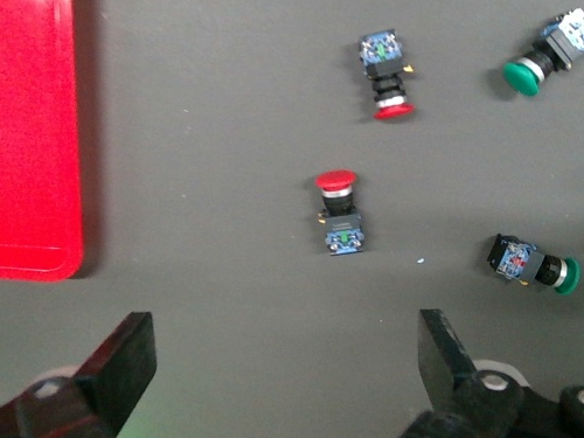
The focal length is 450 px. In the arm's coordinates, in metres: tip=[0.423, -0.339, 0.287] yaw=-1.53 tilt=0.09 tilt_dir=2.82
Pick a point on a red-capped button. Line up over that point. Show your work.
Red-capped button: pixel (332, 181)
Going straight down, the gripper lands at: (315, 181)
Gap right in the image: about 0.016 m
Gap up in the image: about 0.005 m
Image right, in the arm's axes = (cos(yaw), sin(yaw)) = (cos(-1.53), sin(-1.53)) = (0.041, -0.999)
Image up, in the arm's axes = (-sin(yaw), cos(yaw)) = (0.999, 0.041)
Move = gap right * image right + gap up * image up = 0.016 * (0.041, -0.999) + 0.005 * (0.999, 0.041) = (0.006, -0.016) m
New position = tip + move = (0.423, -0.339) + (0.006, -0.016) = (0.429, -0.355) m
Distance to move = sqrt(0.006^2 + (-0.016)^2) = 0.017 m
Lined up before moving (within 0.02 m)? 0.017 < 0.02, so yes
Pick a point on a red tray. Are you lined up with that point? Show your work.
Red tray: pixel (11, 214)
Going straight down, the gripper lands at: (315, 181)
Gap right in the image: about -0.318 m
Gap up in the image: about -0.030 m
Image right, in the arm's axes = (cos(yaw), sin(yaw)) = (cos(-1.53), sin(-1.53)) = (0.041, -0.999)
Image up, in the arm's axes = (-sin(yaw), cos(yaw)) = (0.999, 0.041)
Move = gap right * image right + gap up * image up = -0.318 * (0.041, -0.999) + (-0.030) * (0.999, 0.041) = (-0.043, 0.316) m
New position = tip + move = (0.423, -0.339) + (-0.043, 0.316) = (0.380, -0.023) m
Distance to move = sqrt((-0.043)^2 + 0.316^2) = 0.319 m
Lined up (within 0.02 m)? 0.319 >= 0.02, so no
